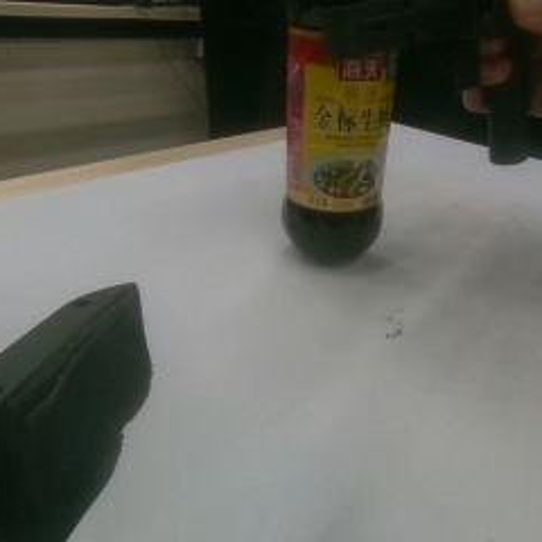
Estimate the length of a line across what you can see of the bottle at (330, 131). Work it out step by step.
Actual size ≈ 5.7 cm
Opposite edges: (287, 130), (387, 133)
Size in pixels = sqrt((387 - 287)^2 + (133 - 130)^2) = 100 px
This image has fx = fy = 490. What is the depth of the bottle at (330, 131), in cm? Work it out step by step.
Depth = focal length * actual size / size in pixels = 490 * 5.7 / 100 = 27.9 cm
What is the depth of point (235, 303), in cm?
27.5
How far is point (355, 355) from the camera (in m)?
0.245
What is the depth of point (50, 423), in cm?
6.3
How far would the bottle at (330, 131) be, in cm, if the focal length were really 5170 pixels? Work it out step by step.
Depth = focal length * actual size / size in pixels = 5170 * 5.7 / 100 = 294.7 cm
